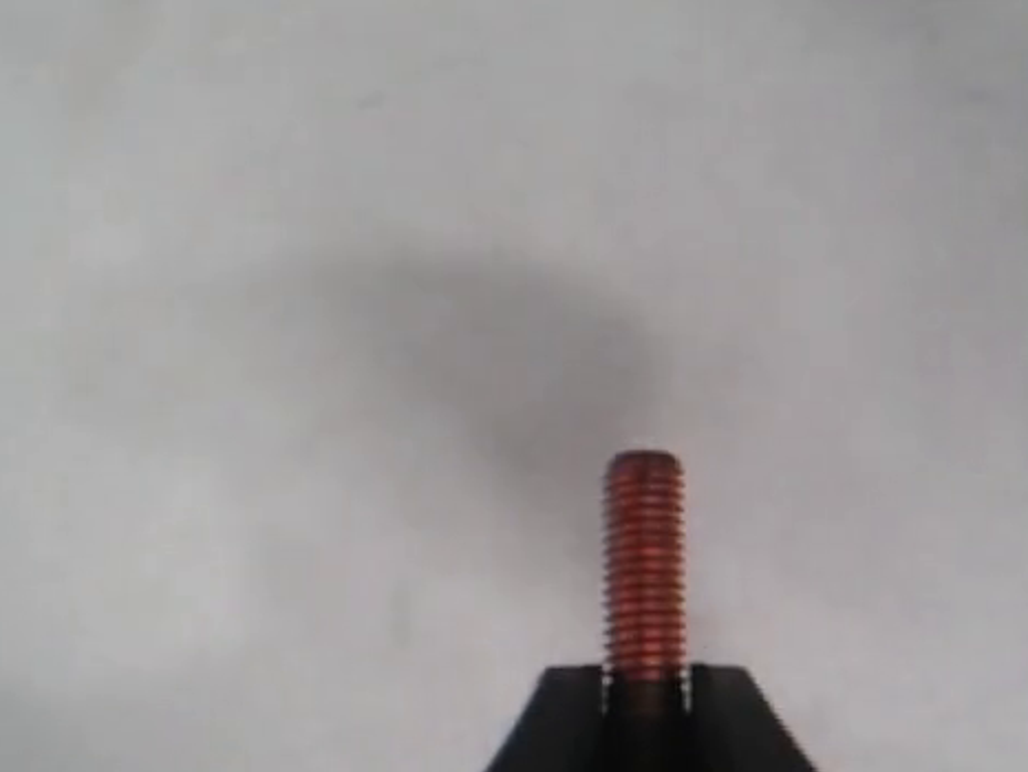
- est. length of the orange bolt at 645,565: 2.3 centimetres
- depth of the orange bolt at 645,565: 10.8 centimetres
